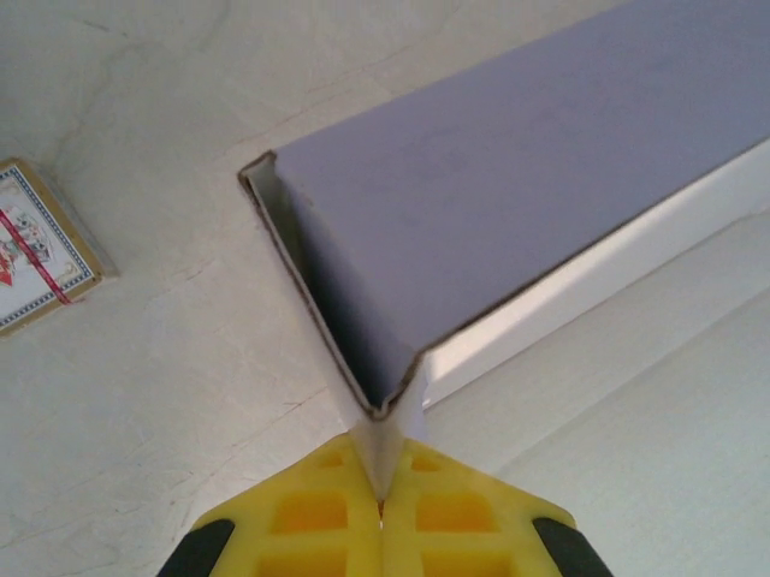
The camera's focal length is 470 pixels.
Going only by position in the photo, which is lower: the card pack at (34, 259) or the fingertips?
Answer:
the fingertips
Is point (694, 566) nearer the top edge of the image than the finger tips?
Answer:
no
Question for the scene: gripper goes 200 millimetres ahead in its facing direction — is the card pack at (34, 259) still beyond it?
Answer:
no
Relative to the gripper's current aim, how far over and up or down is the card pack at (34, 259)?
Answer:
left 140 millimetres, up 0 millimetres
